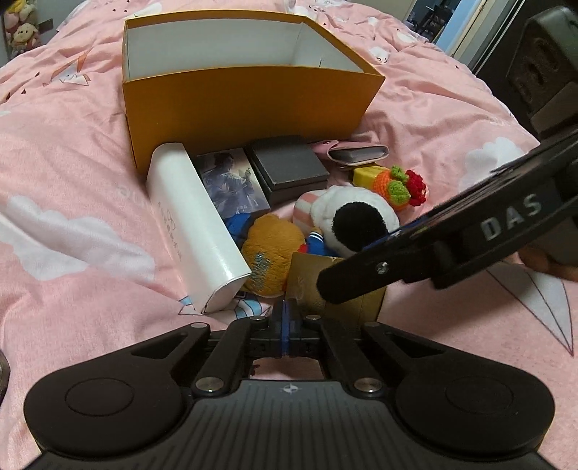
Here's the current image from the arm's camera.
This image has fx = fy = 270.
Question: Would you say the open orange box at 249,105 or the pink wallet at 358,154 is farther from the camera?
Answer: pink wallet

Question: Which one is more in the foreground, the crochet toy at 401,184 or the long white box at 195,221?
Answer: long white box

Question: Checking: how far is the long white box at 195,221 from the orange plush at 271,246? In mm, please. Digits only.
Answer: 63

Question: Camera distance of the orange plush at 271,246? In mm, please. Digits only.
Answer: 212

